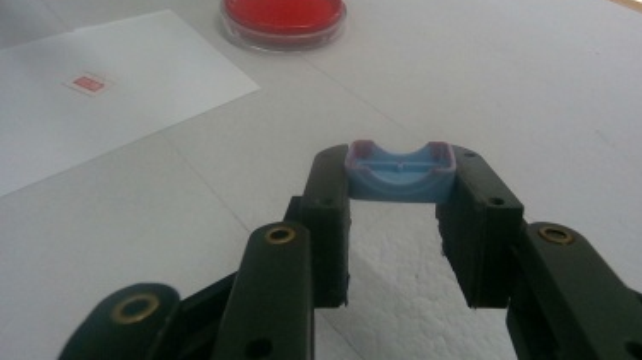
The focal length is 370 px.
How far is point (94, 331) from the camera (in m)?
0.05
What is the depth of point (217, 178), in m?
0.15
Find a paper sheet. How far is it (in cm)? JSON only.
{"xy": [128, 86], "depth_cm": 18.8}
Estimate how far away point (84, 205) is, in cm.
14.0
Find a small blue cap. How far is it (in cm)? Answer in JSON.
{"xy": [398, 180], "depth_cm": 7.7}
